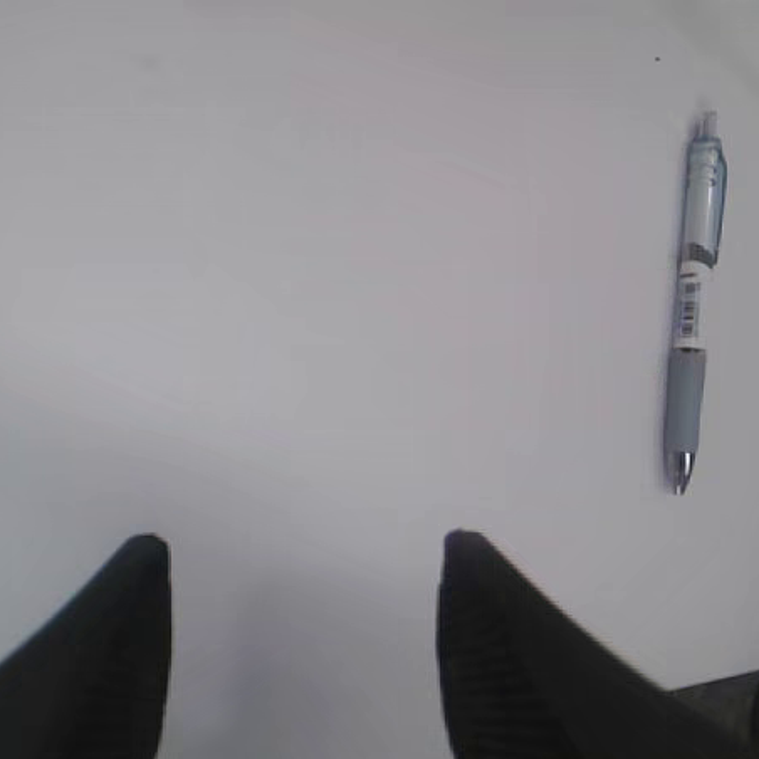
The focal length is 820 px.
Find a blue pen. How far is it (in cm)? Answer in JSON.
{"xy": [692, 321], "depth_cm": 31.3}
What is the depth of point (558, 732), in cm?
7.3
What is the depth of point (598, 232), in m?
0.319
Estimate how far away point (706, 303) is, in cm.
31.8
